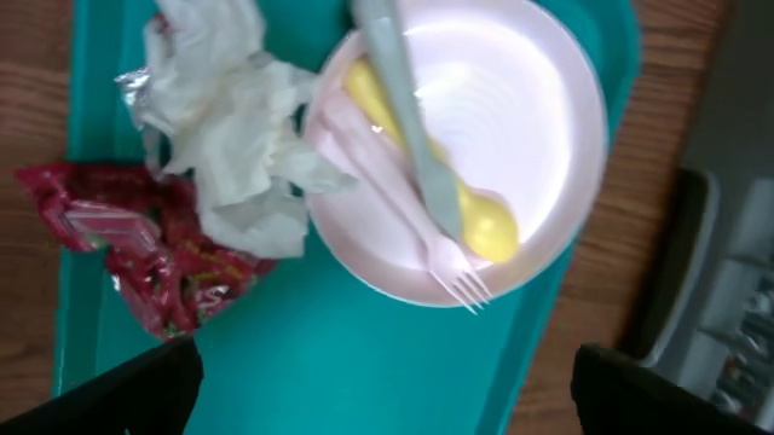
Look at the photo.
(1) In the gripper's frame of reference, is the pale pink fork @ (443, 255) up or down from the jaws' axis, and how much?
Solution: down: 5.9 cm
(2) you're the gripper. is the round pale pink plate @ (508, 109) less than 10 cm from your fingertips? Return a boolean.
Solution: false
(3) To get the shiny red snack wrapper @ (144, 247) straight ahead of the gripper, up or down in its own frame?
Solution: down
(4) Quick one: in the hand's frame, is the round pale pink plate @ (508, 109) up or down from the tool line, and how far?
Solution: up: 2.7 cm
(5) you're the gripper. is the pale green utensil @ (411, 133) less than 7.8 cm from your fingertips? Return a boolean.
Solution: false
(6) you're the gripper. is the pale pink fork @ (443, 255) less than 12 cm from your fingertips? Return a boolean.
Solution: false
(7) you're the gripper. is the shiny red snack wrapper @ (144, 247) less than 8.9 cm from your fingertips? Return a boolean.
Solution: false
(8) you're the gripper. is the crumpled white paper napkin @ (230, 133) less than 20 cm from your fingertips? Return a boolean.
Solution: true
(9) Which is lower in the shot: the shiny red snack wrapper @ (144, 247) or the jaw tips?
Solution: the jaw tips
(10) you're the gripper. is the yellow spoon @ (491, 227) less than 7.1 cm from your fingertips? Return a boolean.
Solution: false
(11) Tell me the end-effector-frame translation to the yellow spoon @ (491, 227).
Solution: right: 6.7 cm, down: 4.5 cm, forward: 15.6 cm
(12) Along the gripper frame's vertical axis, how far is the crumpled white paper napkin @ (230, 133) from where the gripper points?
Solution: up: 2.8 cm
